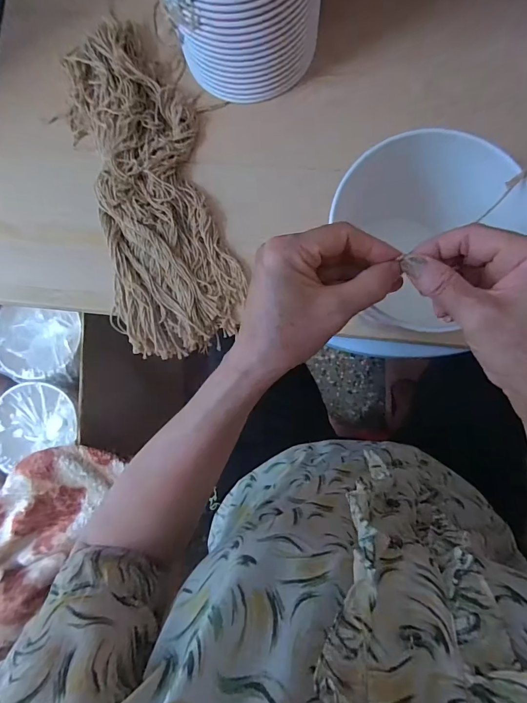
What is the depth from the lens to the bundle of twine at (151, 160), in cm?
45.8
